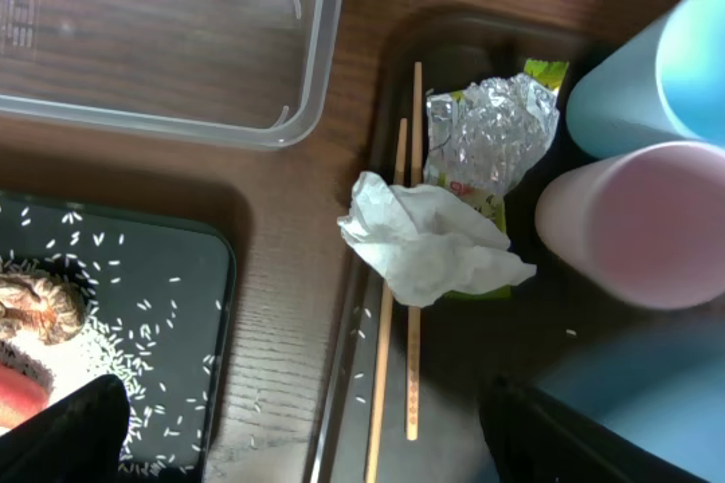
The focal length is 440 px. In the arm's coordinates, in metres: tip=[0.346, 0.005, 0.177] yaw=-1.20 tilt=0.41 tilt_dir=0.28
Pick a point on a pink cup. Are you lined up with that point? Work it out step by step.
Pink cup: pixel (634, 212)
Spot straight below the gripper: (291, 280)
Offset right in the picture ≈ 0.156 m
Offset up in the picture ≈ 0.045 m
Picture right, in the arm's axes = (cos(yaw), sin(yaw)) = (cos(-1.20), sin(-1.20)) = (0.362, -0.932)
Picture up, in the arm's axes = (-sin(yaw), cos(yaw)) = (0.932, 0.362)
Move = offset right × picture right + offset up × picture up = 0.156 × (0.362, -0.932) + 0.045 × (0.932, 0.362) = (0.098, -0.129) m
New position = tip + move = (0.346, 0.005) + (0.098, -0.129) = (0.444, -0.124) m
Length of the move = √(0.098² + (-0.129)²) = 0.162 m
Lined up (within 0.02 m)? 0.162 ≥ 0.02, so no
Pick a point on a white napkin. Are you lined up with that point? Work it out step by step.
White napkin: pixel (431, 246)
Spot straight below the gripper: (291, 280)
Offset right in the picture ≈ 0.078 m
Offset up in the picture ≈ 0.026 m
Picture right, in the arm's axes = (cos(yaw), sin(yaw)) = (cos(-1.20), sin(-1.20)) = (0.362, -0.932)
Picture up, in the arm's axes = (-sin(yaw), cos(yaw)) = (0.932, 0.362)
Move = offset right × picture right + offset up × picture up = 0.078 × (0.362, -0.932) + 0.026 × (0.932, 0.362) = (0.052, -0.063) m
New position = tip + move = (0.346, 0.005) + (0.052, -0.063) = (0.398, -0.058) m
Length of the move = √(0.052² + (-0.063)²) = 0.082 m
Lined up (within 0.02 m)? 0.082 ≥ 0.02, so no
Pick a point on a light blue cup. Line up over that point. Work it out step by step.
Light blue cup: pixel (653, 98)
Spot straight below the gripper: (291, 280)
Offset right in the picture ≈ 0.160 m
Offset up in the picture ≈ 0.095 m
Picture right, in the arm's axes = (cos(yaw), sin(yaw)) = (cos(-1.20), sin(-1.20)) = (0.362, -0.932)
Picture up, in the arm's axes = (-sin(yaw), cos(yaw)) = (0.932, 0.362)
Move = offset right × picture right + offset up × picture up = 0.160 × (0.362, -0.932) + 0.095 × (0.932, 0.362) = (0.146, -0.115) m
New position = tip + move = (0.346, 0.005) + (0.146, -0.115) = (0.492, -0.110) m
Length of the move = √(0.146² + (-0.115)²) = 0.186 m
Lined up before moving (within 0.02 m)? 0.186 ≥ 0.02, so no
